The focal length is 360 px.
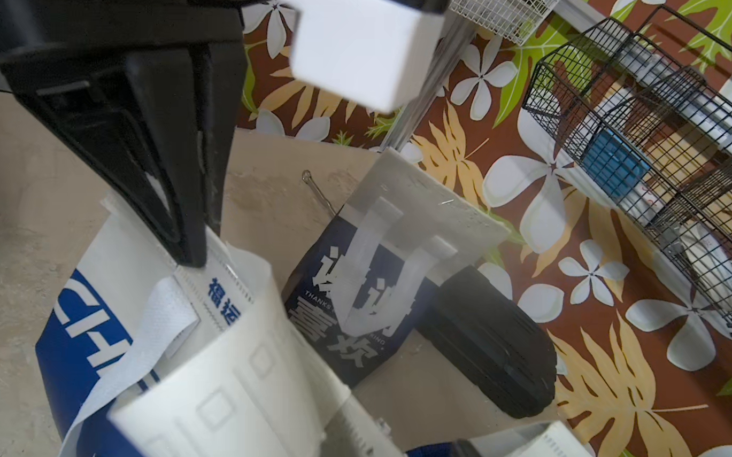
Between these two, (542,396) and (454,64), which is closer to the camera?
(542,396)

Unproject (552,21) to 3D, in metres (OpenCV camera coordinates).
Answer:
(0.306, -0.316, 0.627)

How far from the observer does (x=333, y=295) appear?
0.34 m

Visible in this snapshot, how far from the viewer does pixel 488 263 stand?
0.72 metres

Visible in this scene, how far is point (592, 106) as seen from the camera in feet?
1.91

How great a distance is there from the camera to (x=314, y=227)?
56.7cm

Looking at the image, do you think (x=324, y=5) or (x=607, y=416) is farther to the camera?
(x=607, y=416)

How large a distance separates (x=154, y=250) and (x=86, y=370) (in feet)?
0.26

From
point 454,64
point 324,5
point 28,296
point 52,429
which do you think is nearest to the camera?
point 324,5

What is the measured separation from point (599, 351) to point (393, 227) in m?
0.46

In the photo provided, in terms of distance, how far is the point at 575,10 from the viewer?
0.58m

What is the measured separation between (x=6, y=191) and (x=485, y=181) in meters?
0.72

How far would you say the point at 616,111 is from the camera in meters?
0.56

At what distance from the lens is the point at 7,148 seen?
402 mm

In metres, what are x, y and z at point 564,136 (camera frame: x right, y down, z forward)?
(0.324, -0.139, 0.612)

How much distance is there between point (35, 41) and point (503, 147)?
0.71 metres

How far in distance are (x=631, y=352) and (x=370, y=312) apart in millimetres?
446

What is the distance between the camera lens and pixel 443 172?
813mm

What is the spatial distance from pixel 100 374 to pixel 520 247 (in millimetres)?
651

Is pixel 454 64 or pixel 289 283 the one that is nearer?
pixel 289 283

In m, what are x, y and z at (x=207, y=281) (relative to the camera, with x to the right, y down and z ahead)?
(-0.067, 0.021, 0.148)

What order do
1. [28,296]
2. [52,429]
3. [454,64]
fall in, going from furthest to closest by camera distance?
[454,64] → [28,296] → [52,429]

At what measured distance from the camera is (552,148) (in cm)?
63.0
